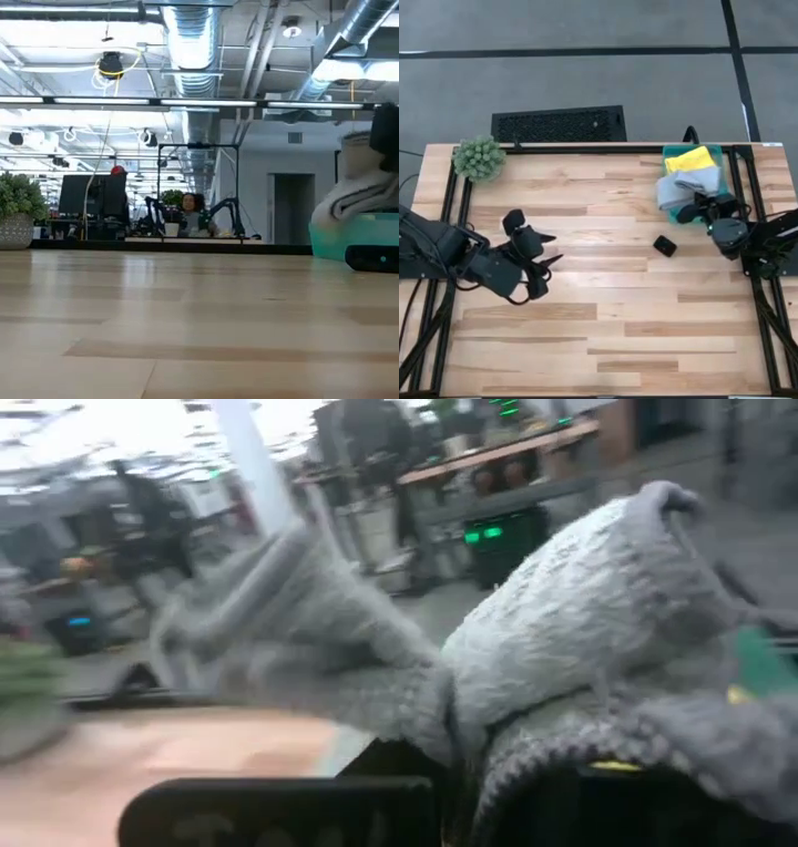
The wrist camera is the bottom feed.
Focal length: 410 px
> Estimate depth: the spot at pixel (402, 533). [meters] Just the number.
3.44
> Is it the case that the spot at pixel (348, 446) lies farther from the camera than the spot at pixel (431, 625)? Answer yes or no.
Yes.
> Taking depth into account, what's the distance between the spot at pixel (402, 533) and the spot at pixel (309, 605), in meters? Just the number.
3.44
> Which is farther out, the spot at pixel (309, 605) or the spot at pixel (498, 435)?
spot at pixel (498, 435)
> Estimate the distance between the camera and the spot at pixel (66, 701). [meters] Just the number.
0.56
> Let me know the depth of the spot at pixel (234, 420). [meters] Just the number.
3.29
